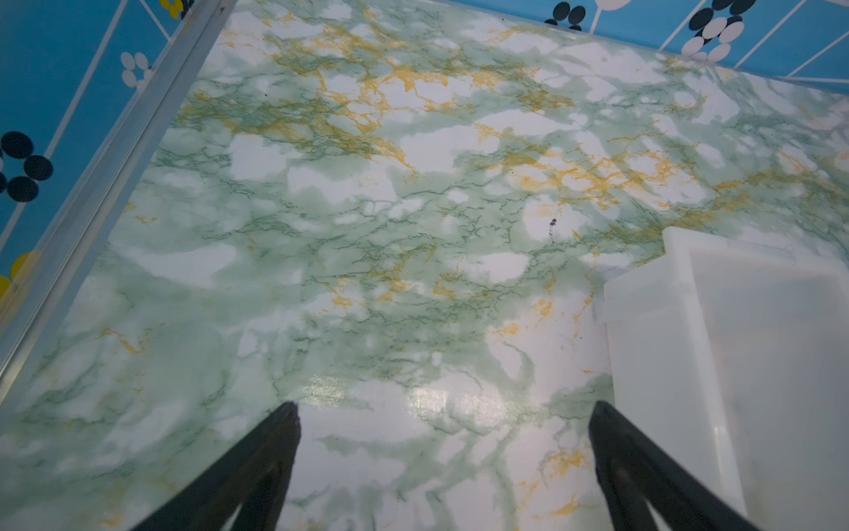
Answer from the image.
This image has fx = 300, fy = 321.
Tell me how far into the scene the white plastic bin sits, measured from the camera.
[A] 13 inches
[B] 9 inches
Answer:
B
